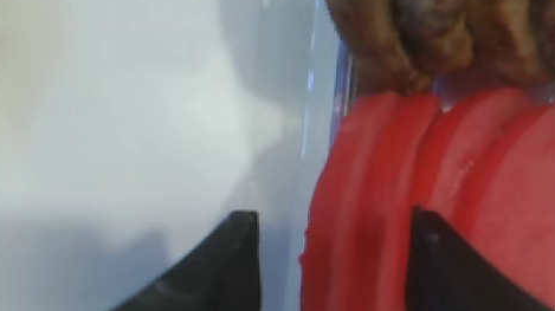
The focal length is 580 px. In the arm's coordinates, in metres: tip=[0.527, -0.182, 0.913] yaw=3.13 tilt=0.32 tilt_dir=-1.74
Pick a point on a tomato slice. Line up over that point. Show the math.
Tomato slice: at (357, 238)
Where the gripper would land: (333, 244)
Error right in the picture ~ 0.006 m
Error up in the picture ~ 0.000 m
Picture right, in the arm's axes = (cos(yaw), sin(yaw)) = (cos(3.13), sin(3.13)) = (-1.000, 0.012)
Picture up, in the arm's axes = (-sin(yaw), cos(yaw)) = (-0.012, -1.000)
Move = error right * picture right + error up * picture up = 0.006 * (-1.000, 0.012) + 0.000 * (-0.012, -1.000) = (-0.006, 0.000) m
Target = tip + move = (0.527, -0.182) + (-0.006, 0.000) = (0.521, -0.182) m
Length of the move = sqrt((-0.006)**2 + 0.000**2) = 0.006 m
Lined up already (within 0.02 m)? 0.006 < 0.02, so yes
